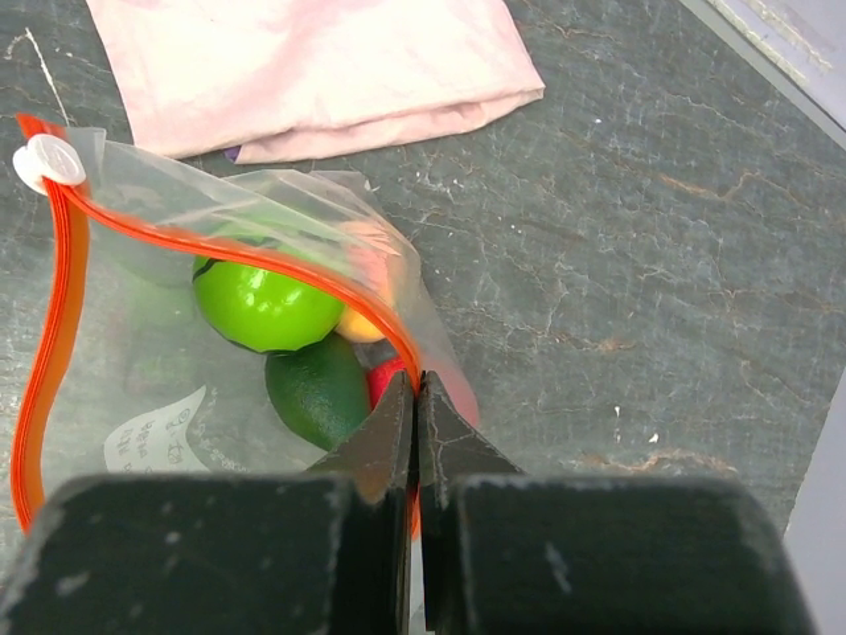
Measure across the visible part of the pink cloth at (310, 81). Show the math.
Real size ≈ 31.1 cm
Endpoints: (116, 81), (541, 81)
Apparent size = 541 - 116 = 425 px
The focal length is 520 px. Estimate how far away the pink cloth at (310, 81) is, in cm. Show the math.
Depth = focal length * real size / apparent size = 520 * 31.1 / 425 = 38.1 cm
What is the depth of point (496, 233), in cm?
42.3
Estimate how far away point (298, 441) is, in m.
0.371
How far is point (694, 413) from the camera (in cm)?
47.5
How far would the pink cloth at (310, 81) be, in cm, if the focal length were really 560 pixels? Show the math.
Depth = focal length * real size / apparent size = 560 * 31.1 / 425 = 41.0 cm
